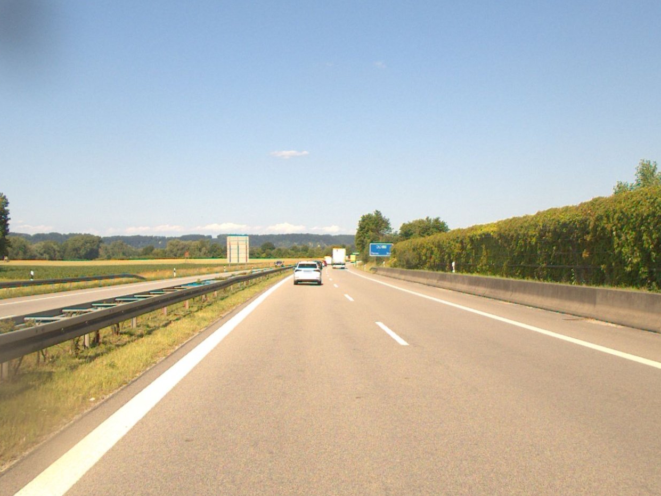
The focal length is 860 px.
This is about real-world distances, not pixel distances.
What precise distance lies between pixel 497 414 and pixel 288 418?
2.17 metres

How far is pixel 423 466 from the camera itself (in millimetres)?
6656

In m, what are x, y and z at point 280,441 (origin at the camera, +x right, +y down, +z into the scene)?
(-0.44, 1.62, 7.55)

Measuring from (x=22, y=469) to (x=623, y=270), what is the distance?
23817 mm

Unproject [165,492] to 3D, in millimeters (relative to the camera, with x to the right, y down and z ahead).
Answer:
(-1118, 1576, 5814)

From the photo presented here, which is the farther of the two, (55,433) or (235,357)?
(235,357)

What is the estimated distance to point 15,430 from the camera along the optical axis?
759 cm

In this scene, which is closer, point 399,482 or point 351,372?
point 399,482

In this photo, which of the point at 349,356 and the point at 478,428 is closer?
the point at 478,428

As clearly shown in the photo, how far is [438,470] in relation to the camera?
659cm

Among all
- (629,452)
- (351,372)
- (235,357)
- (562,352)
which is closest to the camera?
(629,452)

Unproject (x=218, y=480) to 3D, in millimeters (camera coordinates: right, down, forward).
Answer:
(-806, 1587, 6134)

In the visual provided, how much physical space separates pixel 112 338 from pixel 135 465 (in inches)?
399

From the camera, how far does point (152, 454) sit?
7.04m

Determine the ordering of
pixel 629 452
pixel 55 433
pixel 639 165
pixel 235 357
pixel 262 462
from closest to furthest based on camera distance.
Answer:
pixel 262 462, pixel 629 452, pixel 55 433, pixel 235 357, pixel 639 165

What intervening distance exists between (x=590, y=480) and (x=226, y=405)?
4.43 meters

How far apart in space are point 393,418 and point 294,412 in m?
1.07

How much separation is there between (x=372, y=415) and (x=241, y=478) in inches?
110

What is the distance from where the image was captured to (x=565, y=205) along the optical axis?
33.7 m

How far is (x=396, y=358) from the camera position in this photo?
1394 cm

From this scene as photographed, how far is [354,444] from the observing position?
7469 millimetres

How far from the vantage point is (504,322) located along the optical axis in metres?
22.2

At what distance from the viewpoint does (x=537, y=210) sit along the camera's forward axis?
37.7 m
